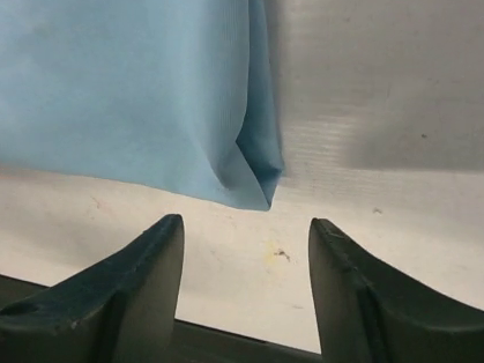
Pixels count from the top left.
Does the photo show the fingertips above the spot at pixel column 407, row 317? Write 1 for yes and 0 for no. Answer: 1
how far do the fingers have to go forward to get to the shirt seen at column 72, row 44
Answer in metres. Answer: about 0.039 m
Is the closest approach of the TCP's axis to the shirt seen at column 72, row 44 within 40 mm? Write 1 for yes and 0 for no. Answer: 0
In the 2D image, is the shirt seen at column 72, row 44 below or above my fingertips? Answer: above
